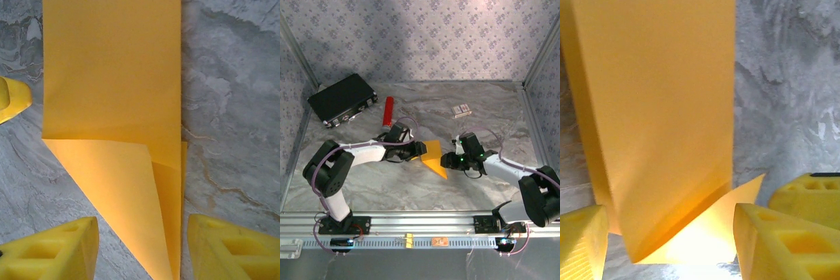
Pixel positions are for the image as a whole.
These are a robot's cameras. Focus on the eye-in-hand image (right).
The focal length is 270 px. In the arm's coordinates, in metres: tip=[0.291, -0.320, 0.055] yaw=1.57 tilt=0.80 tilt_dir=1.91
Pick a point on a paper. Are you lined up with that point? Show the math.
Paper: at (655, 91)
Going straight down, the gripper lands at: (629, 195)
Error right in the image: about 0.015 m
Error up in the image: about 0.041 m
Image right, in the arm's axes = (cos(yaw), sin(yaw)) = (cos(1.57), sin(1.57)) = (0.001, 1.000)
Image up, in the arm's axes = (-sin(yaw), cos(yaw)) = (-1.000, 0.001)
Move = error right * image right + error up * image up = 0.015 * (0.001, 1.000) + 0.041 * (-1.000, 0.001) = (-0.041, 0.015) m
Goal = tip + move = (0.291, -0.320) + (-0.041, 0.015) = (0.250, -0.305) m
Distance to move = sqrt((-0.041)^2 + 0.015^2) = 0.044 m
Lined up (within 0.02 m)? 0.044 >= 0.02, so no
